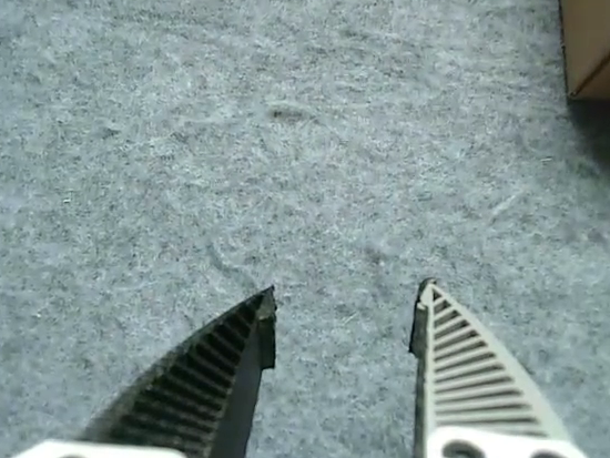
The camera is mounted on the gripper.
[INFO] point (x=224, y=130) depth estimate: 7.3 in
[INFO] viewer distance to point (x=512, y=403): 3.4 in
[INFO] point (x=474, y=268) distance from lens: 6.6 in
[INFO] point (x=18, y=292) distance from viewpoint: 6.9 in
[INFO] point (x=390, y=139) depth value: 7.1 in
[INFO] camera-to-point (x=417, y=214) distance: 6.8 in
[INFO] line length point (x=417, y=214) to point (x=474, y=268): 1.0 in
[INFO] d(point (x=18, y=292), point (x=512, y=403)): 6.4 in
